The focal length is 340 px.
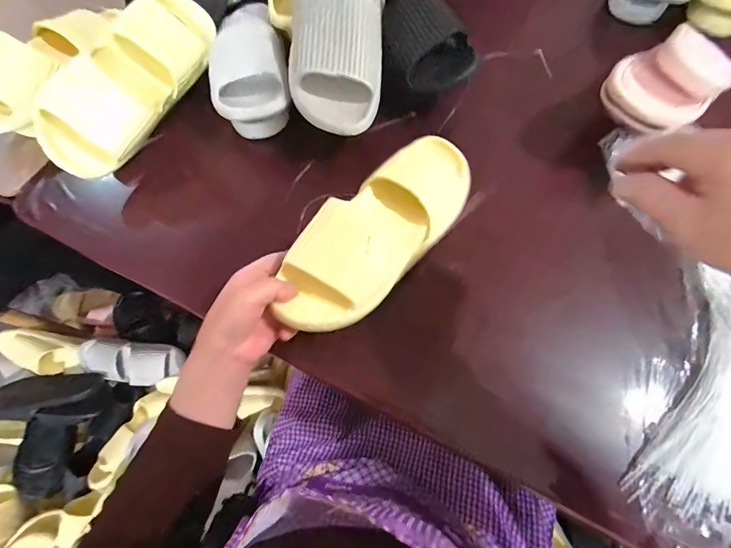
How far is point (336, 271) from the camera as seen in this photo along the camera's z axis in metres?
0.335

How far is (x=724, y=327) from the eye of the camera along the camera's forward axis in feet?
1.150

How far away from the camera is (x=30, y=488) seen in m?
0.835

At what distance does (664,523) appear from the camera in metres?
0.305

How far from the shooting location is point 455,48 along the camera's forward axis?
45.7 cm

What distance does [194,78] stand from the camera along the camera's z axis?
1.613 ft

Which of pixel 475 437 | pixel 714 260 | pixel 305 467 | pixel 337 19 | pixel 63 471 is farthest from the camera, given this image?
pixel 63 471

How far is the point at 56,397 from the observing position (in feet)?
2.876

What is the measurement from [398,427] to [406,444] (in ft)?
0.087

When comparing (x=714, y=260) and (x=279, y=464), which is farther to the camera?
(x=279, y=464)

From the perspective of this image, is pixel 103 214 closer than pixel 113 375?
Yes

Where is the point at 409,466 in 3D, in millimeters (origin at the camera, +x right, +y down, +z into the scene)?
(66, 291, 520)

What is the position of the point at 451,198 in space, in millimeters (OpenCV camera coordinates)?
(102, -89, 410)

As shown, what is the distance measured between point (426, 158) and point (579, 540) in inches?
39.47

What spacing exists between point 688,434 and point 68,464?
4.054 ft

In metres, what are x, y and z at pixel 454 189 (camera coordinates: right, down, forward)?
(0.107, -0.101, 0.412)

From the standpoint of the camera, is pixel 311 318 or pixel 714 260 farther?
pixel 311 318

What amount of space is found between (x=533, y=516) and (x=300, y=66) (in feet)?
2.118

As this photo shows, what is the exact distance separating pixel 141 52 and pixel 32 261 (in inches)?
34.44

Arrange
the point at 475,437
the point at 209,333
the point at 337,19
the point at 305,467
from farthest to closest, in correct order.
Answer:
the point at 475,437 → the point at 305,467 → the point at 337,19 → the point at 209,333

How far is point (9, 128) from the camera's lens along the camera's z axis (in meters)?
0.478

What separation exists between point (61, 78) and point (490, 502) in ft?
2.480

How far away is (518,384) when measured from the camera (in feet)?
1.683
